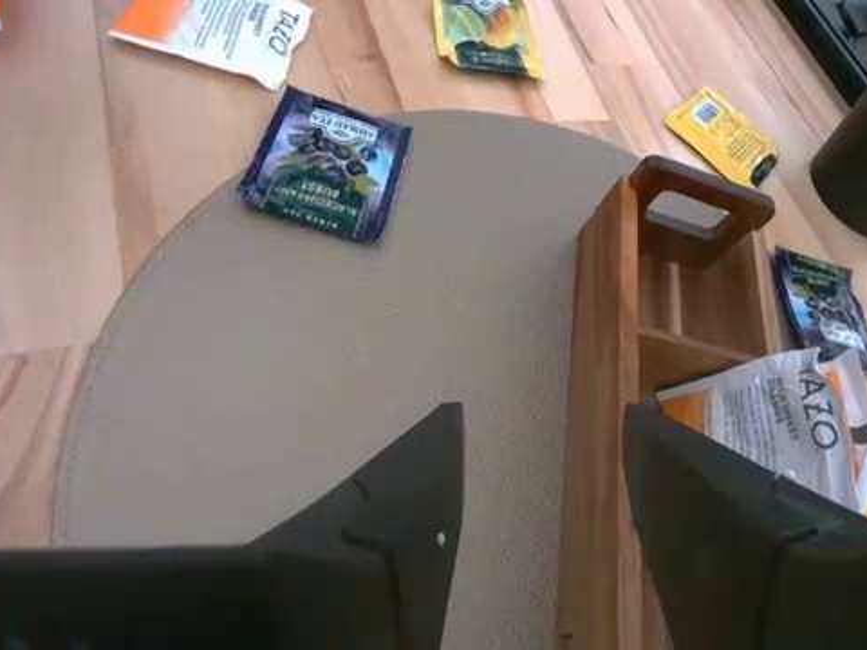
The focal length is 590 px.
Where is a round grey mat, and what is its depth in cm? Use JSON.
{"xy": [284, 362], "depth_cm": 23.3}
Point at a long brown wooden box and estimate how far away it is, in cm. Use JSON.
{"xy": [609, 362], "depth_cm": 23.3}
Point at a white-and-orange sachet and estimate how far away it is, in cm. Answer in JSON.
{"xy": [781, 425], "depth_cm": 21.7}
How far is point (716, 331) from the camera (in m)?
0.287
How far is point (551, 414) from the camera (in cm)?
26.0
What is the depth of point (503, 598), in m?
0.217
